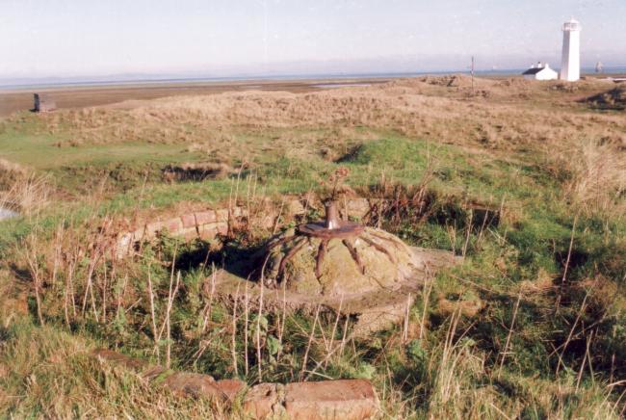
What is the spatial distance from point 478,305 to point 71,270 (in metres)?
3.41

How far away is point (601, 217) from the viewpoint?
649cm

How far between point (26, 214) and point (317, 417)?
538 cm

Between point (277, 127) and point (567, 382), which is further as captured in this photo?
point (277, 127)

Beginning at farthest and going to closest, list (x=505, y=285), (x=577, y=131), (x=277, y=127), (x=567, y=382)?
1. (x=277, y=127)
2. (x=577, y=131)
3. (x=505, y=285)
4. (x=567, y=382)

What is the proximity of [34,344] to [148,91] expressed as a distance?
81166mm

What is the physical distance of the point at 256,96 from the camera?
116ft

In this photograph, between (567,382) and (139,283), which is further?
(139,283)

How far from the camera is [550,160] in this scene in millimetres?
10320

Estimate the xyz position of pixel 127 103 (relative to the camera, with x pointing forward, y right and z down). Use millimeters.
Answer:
(36531, -13015, -7471)

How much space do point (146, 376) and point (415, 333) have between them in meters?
2.19

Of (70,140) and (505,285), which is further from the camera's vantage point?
(70,140)

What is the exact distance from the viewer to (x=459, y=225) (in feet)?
21.6

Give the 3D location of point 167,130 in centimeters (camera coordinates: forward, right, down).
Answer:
(2003, -562, -306)

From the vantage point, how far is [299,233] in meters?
4.65

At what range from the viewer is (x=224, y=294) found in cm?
435

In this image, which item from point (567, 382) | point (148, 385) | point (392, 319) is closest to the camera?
point (148, 385)

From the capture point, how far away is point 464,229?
6309mm

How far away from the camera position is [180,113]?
25.9 meters

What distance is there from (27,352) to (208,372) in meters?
1.11

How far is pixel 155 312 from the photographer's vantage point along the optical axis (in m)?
4.38

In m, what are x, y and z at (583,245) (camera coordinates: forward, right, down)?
(5.63, 2.92, 0.38)

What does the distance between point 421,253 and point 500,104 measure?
28540 millimetres
